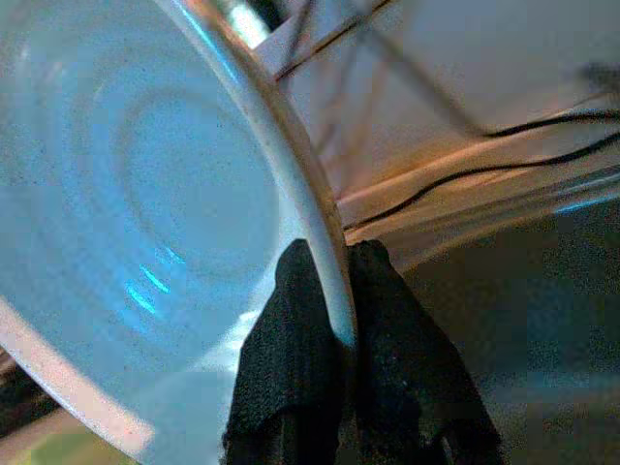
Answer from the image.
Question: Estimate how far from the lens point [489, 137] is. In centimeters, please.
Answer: 35.3 centimeters

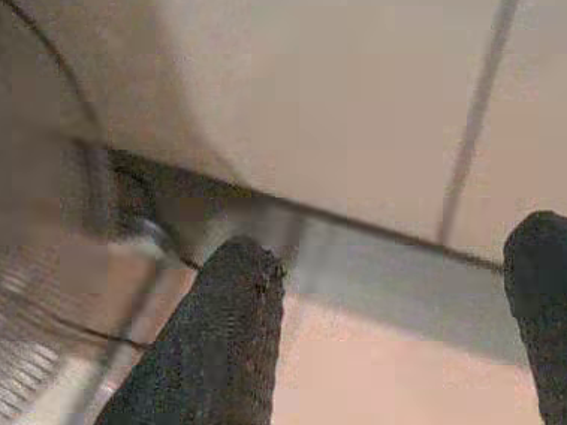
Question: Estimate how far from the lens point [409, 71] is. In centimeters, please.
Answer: 48.9 centimeters

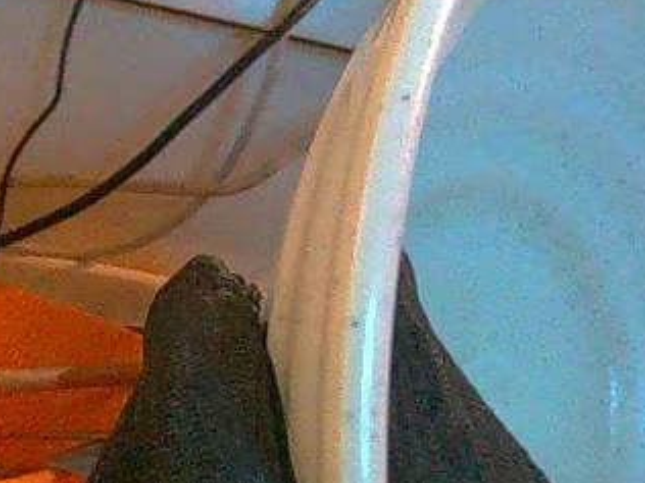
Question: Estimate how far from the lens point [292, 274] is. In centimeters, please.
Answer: 7.4 centimeters

